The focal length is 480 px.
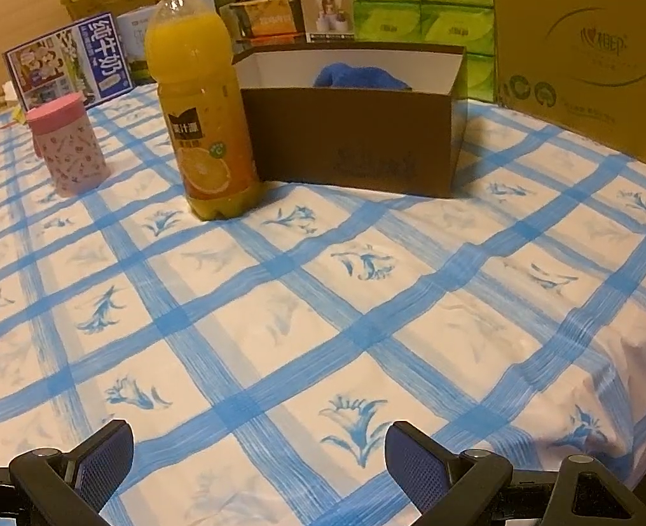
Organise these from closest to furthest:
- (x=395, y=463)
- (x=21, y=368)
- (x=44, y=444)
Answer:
(x=395, y=463)
(x=44, y=444)
(x=21, y=368)

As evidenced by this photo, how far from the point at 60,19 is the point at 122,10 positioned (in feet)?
0.957

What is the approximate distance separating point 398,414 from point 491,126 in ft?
1.664

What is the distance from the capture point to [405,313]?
0.369 m

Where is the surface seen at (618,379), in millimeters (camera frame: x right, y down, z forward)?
(222, 78, 296)

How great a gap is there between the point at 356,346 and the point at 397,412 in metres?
0.067

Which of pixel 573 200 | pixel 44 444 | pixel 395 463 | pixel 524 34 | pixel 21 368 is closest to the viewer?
pixel 395 463

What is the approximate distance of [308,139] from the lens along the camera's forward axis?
516mm

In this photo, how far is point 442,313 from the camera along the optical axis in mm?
364

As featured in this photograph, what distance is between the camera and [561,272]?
390 mm

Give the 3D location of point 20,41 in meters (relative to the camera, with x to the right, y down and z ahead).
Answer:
(-1.097, -0.880, 1.390)

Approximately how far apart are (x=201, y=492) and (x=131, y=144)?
0.649 meters

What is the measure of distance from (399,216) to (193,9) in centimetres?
29.0

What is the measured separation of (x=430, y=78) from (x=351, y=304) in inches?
16.97

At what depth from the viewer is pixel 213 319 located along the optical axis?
1.258ft

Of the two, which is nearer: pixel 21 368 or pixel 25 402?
pixel 25 402

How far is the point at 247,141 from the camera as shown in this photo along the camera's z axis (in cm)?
50.1

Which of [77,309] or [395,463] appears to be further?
[77,309]

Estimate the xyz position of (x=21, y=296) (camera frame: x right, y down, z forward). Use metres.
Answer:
(-0.322, 0.030, 0.437)

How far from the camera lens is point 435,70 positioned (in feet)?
2.108

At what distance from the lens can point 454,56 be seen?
0.620 meters

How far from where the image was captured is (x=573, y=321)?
33.8 cm

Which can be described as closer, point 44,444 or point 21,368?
point 44,444
